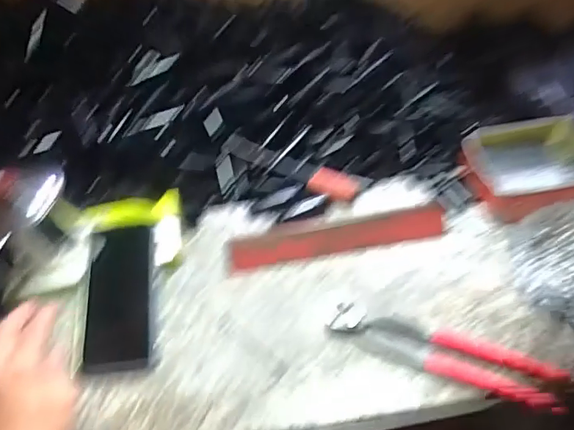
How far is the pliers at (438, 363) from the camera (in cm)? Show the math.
Edges: (326, 324), (561, 401)
Physical size parallel to the image plane: about 21.2 cm
Apparent size = sqrt((561 - 326)^2 + (401 - 324)^2) = 247 px
Focal length: about 470 px
Distance from the camera = focal length * physical size / apparent size = 470 * 21.2 / 247 = 40.3 cm
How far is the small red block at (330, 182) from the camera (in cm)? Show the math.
Edges: (312, 175), (357, 193)
Physical size parallel to the image plane: about 5.5 cm
Apparent size = sqrt((357 - 312)^2 + (193 - 175)^2) = 48 px
Distance from the camera = focal length * physical size / apparent size = 470 * 5.5 / 48 = 53.9 cm
